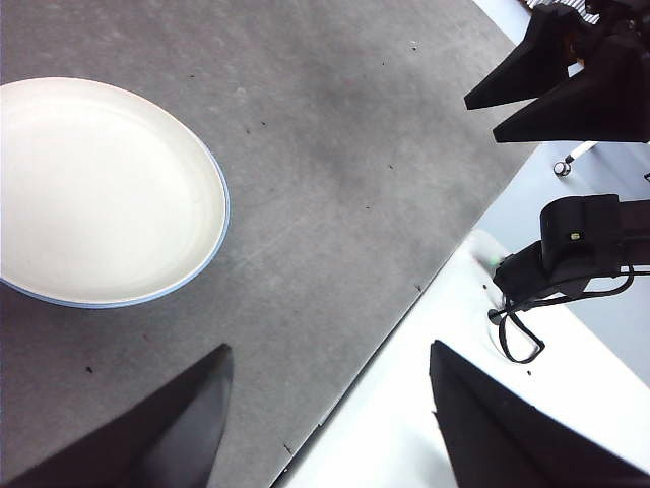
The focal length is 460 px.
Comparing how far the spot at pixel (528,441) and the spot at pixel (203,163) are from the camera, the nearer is the spot at pixel (528,441).
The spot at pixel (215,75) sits 507mm from the camera.
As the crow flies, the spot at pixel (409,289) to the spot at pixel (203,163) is 250mm.
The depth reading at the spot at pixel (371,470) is 386mm.
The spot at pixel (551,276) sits 478mm from the camera.
